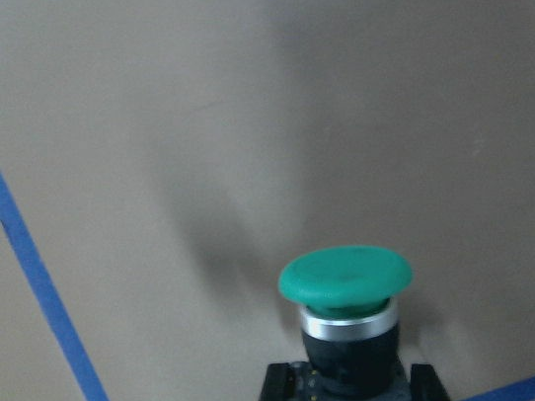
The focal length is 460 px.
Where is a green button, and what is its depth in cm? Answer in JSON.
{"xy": [341, 281], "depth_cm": 13.5}
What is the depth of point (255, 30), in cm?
17.4
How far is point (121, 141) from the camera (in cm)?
18.4
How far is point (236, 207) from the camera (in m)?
0.185
